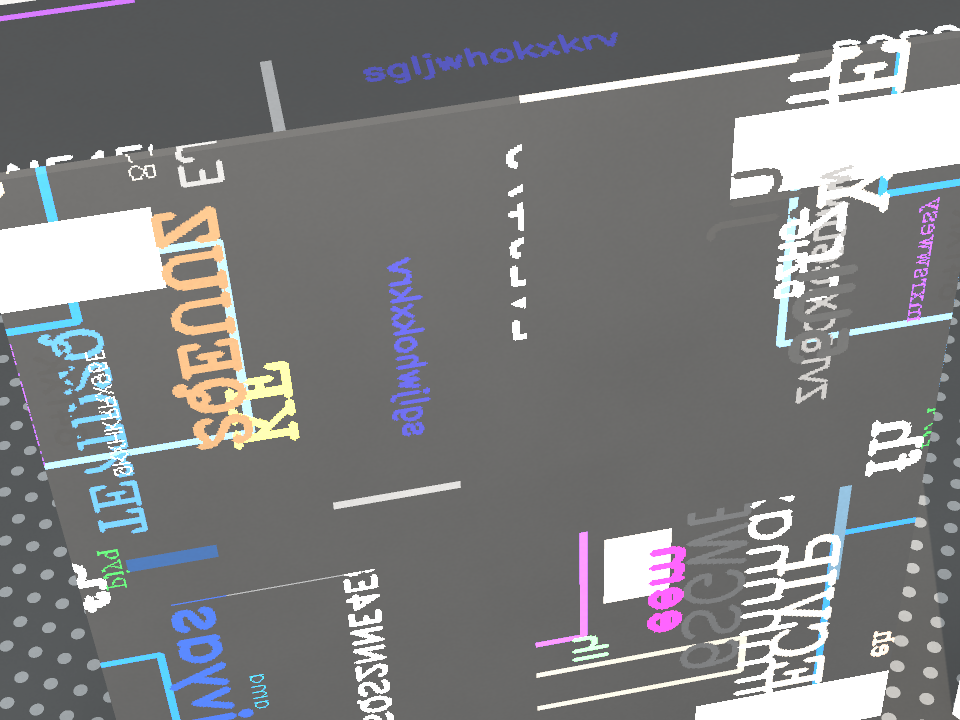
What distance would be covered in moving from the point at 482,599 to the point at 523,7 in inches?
4.78

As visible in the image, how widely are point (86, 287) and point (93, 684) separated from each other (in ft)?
0.64

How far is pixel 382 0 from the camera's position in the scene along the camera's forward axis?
0.32 metres

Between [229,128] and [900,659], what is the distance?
252 mm

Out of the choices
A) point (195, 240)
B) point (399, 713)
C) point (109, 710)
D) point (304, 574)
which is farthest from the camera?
point (109, 710)

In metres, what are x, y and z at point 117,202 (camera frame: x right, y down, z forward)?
(-0.055, -0.024, 0.293)

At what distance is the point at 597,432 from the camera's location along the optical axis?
0.35 metres

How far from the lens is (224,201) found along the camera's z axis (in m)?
0.30

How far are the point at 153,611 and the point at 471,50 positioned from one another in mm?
125

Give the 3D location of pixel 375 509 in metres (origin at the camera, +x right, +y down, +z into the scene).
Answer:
(-0.019, 0.027, 0.351)

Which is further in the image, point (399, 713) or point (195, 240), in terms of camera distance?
point (399, 713)

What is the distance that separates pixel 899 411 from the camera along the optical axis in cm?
36.1

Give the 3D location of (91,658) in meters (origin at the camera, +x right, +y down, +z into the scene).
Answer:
(-0.097, 0.075, 0.479)

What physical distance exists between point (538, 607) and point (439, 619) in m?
0.02

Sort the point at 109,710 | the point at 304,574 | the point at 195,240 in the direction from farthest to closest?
the point at 109,710 → the point at 304,574 → the point at 195,240

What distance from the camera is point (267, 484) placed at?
1.118 feet

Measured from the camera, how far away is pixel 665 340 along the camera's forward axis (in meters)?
0.34

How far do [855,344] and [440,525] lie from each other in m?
0.08

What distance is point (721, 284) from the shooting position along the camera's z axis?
329 mm

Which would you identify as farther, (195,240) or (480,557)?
(480,557)

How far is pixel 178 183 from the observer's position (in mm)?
292

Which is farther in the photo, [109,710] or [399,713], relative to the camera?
[109,710]

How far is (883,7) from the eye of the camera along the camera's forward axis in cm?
30.8
